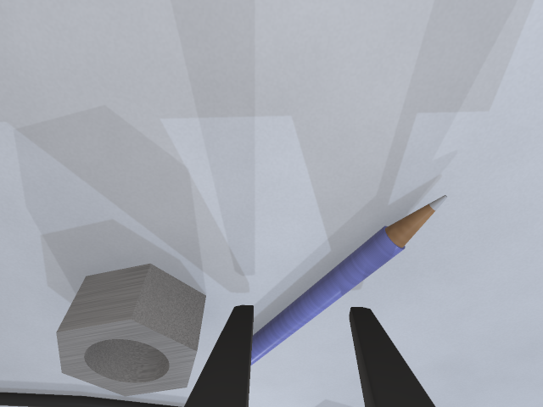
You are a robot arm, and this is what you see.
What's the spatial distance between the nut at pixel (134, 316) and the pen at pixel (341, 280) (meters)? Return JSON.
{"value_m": 0.059}
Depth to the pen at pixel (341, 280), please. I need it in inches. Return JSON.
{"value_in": 4.1}
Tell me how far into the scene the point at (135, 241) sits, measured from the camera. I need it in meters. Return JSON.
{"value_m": 0.104}
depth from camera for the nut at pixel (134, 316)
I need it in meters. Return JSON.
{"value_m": 0.095}
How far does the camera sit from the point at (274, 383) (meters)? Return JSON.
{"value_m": 0.157}
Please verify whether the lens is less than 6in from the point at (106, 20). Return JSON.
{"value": true}
